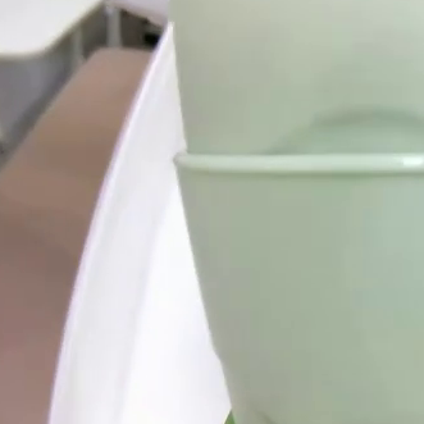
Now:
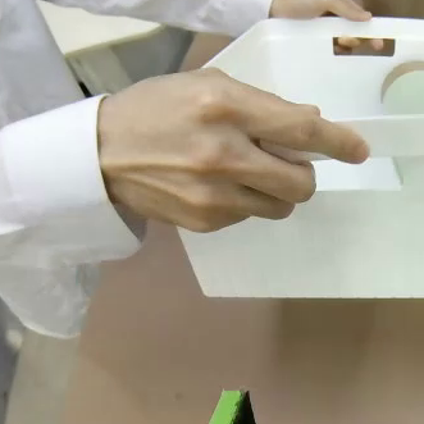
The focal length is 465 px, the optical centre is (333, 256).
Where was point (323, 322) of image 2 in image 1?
out of view
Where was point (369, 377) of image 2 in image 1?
out of view
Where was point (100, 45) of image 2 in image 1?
out of view
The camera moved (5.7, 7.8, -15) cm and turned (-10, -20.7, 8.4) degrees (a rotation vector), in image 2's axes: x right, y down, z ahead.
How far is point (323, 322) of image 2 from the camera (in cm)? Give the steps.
Match in image 1: out of view, so can't triangulate
Estimated depth ~ 55.7 cm
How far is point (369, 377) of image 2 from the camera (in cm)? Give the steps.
Match in image 1: out of view, so can't triangulate
Estimated depth ~ 51.6 cm
